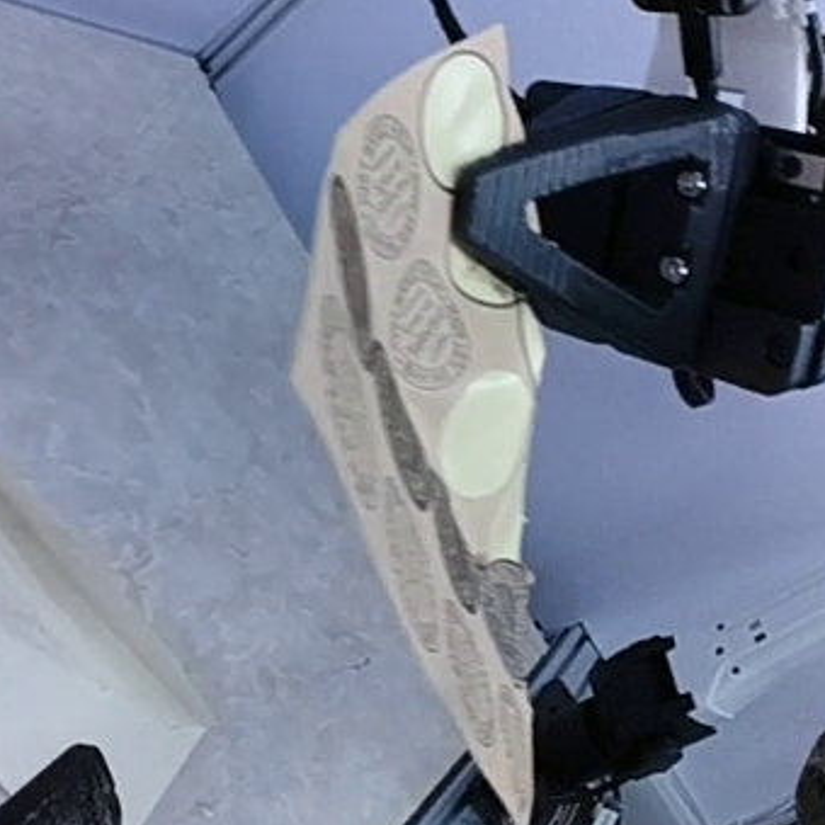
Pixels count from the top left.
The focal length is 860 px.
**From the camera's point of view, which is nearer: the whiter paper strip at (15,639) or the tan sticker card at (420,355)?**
the tan sticker card

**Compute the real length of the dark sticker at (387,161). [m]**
0.025 meters

